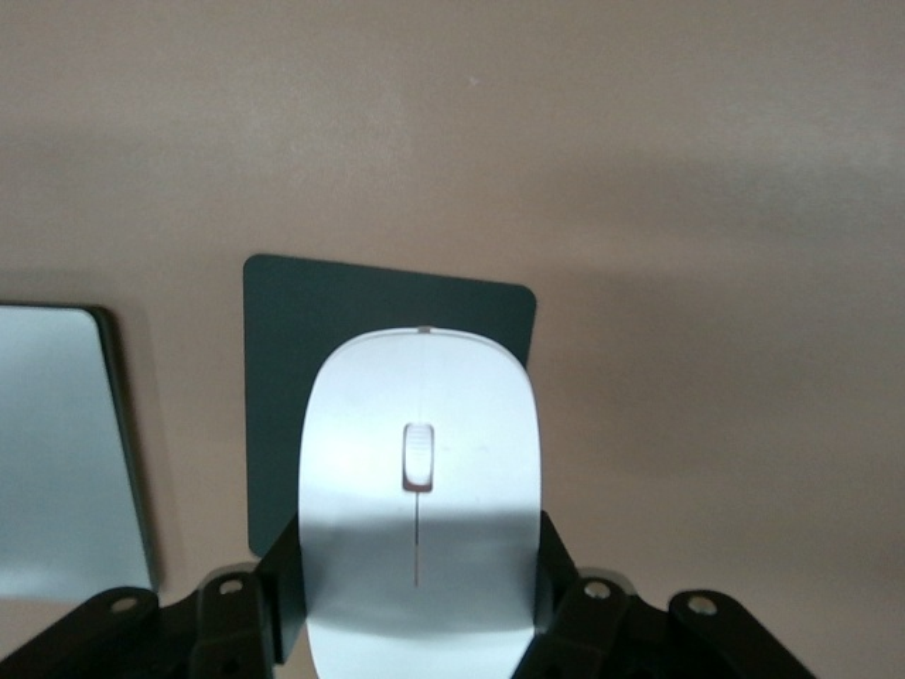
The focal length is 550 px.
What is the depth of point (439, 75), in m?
0.265
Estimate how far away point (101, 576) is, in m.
0.370
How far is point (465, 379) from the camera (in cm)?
12.6
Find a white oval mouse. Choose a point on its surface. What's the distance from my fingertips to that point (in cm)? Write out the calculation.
Where the fingertips would meet: pixel (422, 552), depth ≈ 16.4 cm
White oval mouse: pixel (419, 467), depth ≈ 12.5 cm
Forward = object depth − fingertip depth = 12.5 − 16.4 = -3.9 cm
Right of the fingertips ≈ 0.2 cm
Down from the fingertips ≈ -3.4 cm
Straight-line distance = √(forward² + right² + down²) = √((-3.9)² + 0.2² + (-3.4)²) = 5.2 cm
